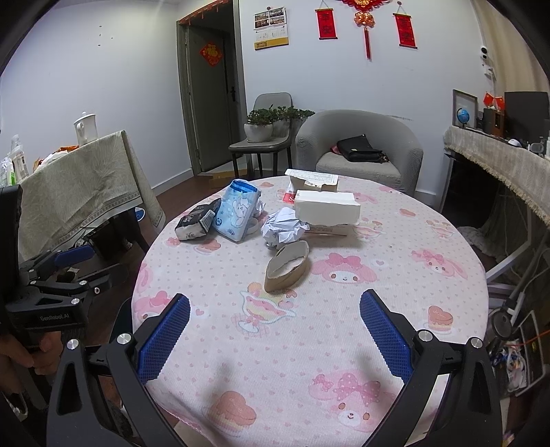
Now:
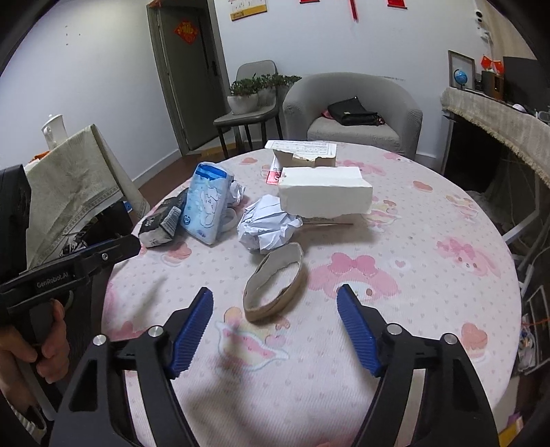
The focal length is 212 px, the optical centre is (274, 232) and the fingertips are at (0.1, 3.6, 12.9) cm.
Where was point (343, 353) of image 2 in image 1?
[334, 314]
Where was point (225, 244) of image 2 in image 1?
[248, 242]
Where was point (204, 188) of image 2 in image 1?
[236, 198]
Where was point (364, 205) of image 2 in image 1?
[354, 218]
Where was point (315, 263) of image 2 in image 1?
[316, 258]
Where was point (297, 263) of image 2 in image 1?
[303, 257]
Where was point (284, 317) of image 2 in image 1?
[293, 290]
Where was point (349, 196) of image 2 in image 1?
[344, 211]
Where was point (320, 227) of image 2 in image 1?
[321, 235]
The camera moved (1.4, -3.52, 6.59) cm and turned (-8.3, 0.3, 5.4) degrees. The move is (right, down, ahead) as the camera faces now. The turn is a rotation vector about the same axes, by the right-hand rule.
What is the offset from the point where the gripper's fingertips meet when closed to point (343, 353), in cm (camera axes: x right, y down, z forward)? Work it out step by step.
Same point in image 1: (334, 314)
Lens distortion: too large to triangulate
Depth by eye ~ 11.4 cm
Right of the camera ~ 4.4 cm
Down from the camera ~ 7.7 cm
From the fingertips = (right, down, depth) - fingertips = (4.4, 7.7, 11.4) - (0.1, 3.6, 12.9) = (4.3, 4.1, -1.5) cm
Between the fingers? no
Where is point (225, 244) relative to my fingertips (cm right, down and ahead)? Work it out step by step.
Same point in image 1: (248, 242)
Lens distortion: small
Corrected for the turn = (248, 242) rotated by (8.3, -0.3, -5.4) degrees = (246, 214)
Shift in y = 214 - 244 = -30 px
Pixels from centre = 214 - 232 = -18 px
Depth = (focal length * move down - pixels from centre * move ahead) / shift = (212 * (-3.52) - (-18) * 6.59) / (-30) = (-746.24 - (-118.62)) / (-30) = -627.62 / (-30) = 20.9 cm
Right of the camera = (x - centre x) * depth / focal length = (225 - 274) * 20.9 / 212 = -4.8 cm
Down from the camera = (y - centre y) * depth / focal length = (244 - 232) * 20.9 / 212 = 1.2 cm
From the fingertips = (right, down, depth) - fingertips = (-4.8, 1.2, 20.9) - (0.1, 3.6, 12.9) = (-4.9, -2.4, 8.0) cm
Between the fingers? no
